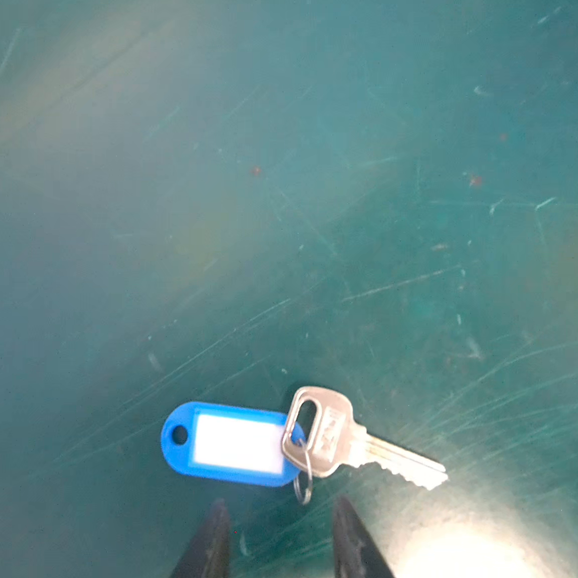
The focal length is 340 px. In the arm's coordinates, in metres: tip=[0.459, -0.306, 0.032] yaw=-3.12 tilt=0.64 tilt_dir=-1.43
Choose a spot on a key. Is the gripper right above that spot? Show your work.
Key: at (330, 436)
Where the gripper would land: (279, 495)
Offset right in the picture ≈ 0.016 m
Offset up in the picture ≈ 0.018 m
Picture right, in the arm's axes = (cos(yaw), sin(yaw)) = (cos(-3.12), sin(-3.12)) = (-1.000, -0.022)
Picture up, in the arm's axes = (-sin(yaw), cos(yaw)) = (0.022, -1.000)
Move = offset right × picture right + offset up × picture up = 0.016 × (-1.000, -0.022) + 0.018 × (0.022, -1.000) = (-0.016, -0.018) m
New position = tip + move = (0.459, -0.306) + (-0.016, -0.018) = (0.443, -0.324) m
Distance to move = √((-0.016)² + (-0.018)²) = 0.024 m
Lined up (within 0.02 m)? 0.024 ≥ 0.02, so no
